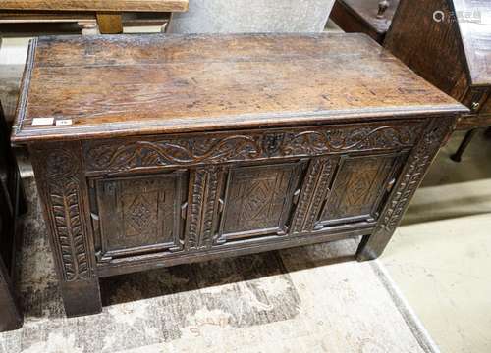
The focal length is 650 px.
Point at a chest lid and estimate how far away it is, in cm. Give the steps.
Position in the image: (212, 84)
Endpoints: (24, 88), (460, 104)
Size in pixels = √((460 - 24)² + (104 - 88)²) = 436 px
Physical size ≈ 112.4 cm
Depth = focal length × physical size / size in pixels = 650 × 112.4 / 436 = 167.6 cm
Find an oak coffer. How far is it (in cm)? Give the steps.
Position in the image: (220, 148)
Endpoints: (35, 164), (452, 125)
Size in pixels = √((452 - 35)² + (164 - 125)²) = 419 px
Physical size ≈ 109.6 cm
Depth = focal length × physical size / size in pixels = 650 × 109.6 / 419 = 170.0 cm
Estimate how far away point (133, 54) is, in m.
1.749
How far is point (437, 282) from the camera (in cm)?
218.3
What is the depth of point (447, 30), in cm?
187.1
